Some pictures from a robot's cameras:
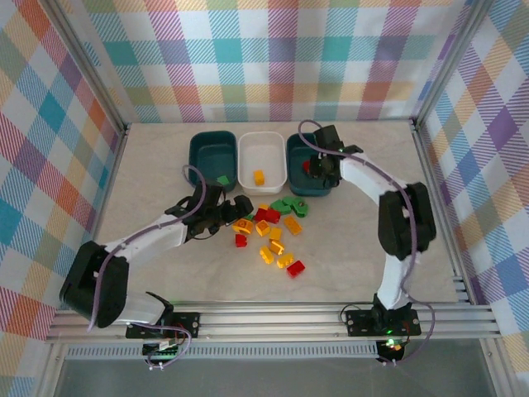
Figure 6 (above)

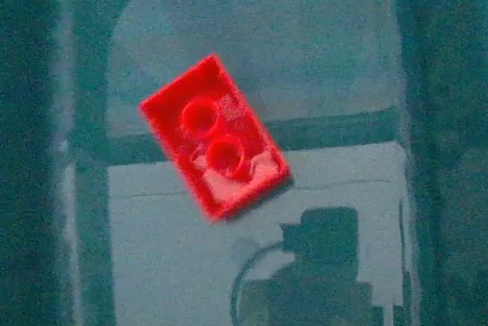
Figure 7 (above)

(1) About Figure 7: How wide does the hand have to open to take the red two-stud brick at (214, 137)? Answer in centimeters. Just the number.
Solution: 3.2
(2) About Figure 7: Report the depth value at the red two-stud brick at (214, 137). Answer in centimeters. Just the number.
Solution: 16.4
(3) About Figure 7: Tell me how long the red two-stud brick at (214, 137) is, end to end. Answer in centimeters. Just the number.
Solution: 4.9
